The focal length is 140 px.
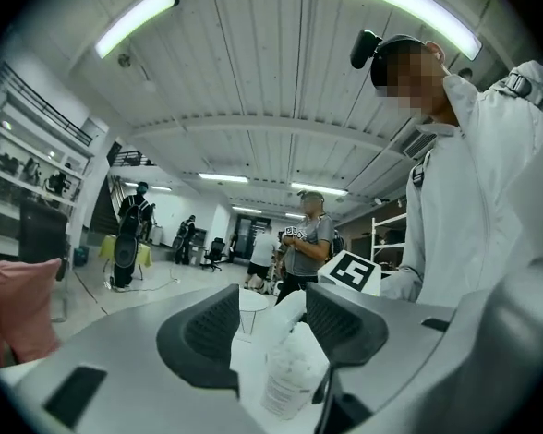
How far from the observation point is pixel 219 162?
133.62 inches

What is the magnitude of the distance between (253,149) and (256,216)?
10.204 ft

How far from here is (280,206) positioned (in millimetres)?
5403

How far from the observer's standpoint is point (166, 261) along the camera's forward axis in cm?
378.9

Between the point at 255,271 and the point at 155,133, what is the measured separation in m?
3.79

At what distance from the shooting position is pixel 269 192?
4.72 metres

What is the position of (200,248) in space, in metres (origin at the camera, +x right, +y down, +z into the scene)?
(-2.503, 1.135, 4.618)

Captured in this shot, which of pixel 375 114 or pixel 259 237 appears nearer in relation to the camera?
pixel 375 114

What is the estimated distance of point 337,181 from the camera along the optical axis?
3277 mm

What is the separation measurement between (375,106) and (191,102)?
2625 millimetres

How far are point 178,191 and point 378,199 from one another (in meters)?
6.05

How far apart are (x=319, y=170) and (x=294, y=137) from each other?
1135 mm

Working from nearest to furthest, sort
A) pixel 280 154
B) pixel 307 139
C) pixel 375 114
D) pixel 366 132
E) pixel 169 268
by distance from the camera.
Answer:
pixel 375 114
pixel 366 132
pixel 307 139
pixel 280 154
pixel 169 268

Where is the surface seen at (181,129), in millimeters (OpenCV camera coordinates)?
(-1574, -1524, 1970)

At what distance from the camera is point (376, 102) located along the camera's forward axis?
119.0 centimetres

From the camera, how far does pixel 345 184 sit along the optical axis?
10.916 ft

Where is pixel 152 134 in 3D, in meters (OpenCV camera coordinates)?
(-2.374, -1.651, 2.060)

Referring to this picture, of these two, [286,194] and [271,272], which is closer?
[271,272]

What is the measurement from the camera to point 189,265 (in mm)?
4248

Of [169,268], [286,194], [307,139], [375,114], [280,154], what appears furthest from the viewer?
[286,194]

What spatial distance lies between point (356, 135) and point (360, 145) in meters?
0.17

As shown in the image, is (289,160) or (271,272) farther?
(271,272)

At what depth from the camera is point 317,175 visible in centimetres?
325.1
